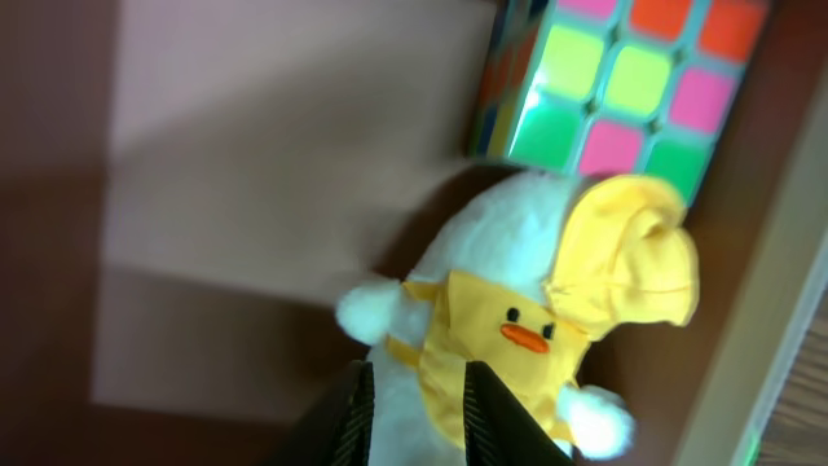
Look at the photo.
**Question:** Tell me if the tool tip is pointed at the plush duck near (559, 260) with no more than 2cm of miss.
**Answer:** no

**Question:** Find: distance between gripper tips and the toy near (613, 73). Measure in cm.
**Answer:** 9.5

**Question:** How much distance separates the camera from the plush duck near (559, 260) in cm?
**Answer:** 11.2

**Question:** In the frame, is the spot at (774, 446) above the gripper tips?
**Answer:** no

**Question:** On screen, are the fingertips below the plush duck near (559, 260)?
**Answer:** yes

